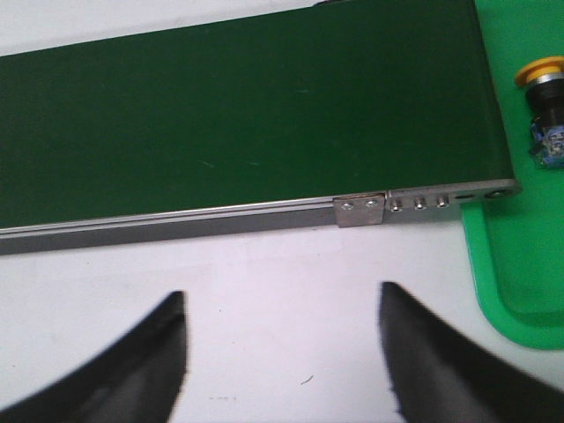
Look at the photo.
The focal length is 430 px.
**Question:** How far must you still advance to be level with the green tray at pixel column 514, row 233 in centimetres?
**Answer:** 19.2 cm

**Question:** Would a move to the left bring the gripper in line with the green tray at pixel column 514, row 233? Return a boolean.
**Answer:** false

